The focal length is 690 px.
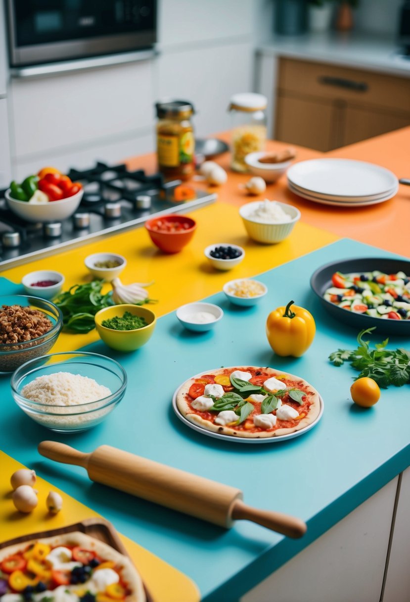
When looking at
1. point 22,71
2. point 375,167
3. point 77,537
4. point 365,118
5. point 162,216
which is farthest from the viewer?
point 365,118

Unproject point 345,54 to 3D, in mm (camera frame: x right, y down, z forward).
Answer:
(807, -1411, 3963)

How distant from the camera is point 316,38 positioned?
4.45m

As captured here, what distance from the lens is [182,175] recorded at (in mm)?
2297

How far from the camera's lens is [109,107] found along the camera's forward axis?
12.3 feet

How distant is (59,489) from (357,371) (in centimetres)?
62

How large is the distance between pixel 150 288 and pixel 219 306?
0.19 metres

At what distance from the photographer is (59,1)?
3381 millimetres

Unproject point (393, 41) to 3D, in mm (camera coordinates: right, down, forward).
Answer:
(1213, -1665, 4445)

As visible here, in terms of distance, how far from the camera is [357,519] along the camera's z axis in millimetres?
1158

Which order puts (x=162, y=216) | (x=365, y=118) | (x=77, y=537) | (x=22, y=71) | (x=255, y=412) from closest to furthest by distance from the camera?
(x=77, y=537), (x=255, y=412), (x=162, y=216), (x=22, y=71), (x=365, y=118)

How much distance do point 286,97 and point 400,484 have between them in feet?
11.4

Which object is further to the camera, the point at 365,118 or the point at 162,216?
the point at 365,118

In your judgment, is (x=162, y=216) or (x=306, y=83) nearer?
(x=162, y=216)

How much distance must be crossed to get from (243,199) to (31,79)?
167 cm

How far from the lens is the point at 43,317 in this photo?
1396mm

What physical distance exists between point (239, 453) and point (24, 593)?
415mm

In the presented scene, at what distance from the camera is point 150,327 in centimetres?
139

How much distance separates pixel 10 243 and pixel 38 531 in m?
1.00

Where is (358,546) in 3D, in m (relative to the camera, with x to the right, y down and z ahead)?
(0.27, 0.42, 1.20)

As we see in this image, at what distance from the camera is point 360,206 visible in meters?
2.15

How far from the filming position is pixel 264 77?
436cm
